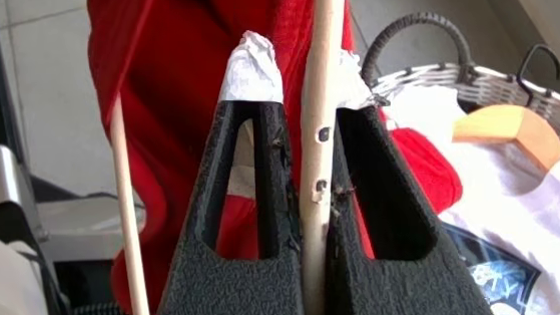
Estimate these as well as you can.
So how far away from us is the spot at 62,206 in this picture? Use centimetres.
76.7

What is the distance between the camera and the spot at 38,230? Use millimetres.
543

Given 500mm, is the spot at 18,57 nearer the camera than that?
nope

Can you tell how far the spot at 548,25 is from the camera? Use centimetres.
103.2

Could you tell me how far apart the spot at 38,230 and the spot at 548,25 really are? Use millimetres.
839

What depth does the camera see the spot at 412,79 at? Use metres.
0.740

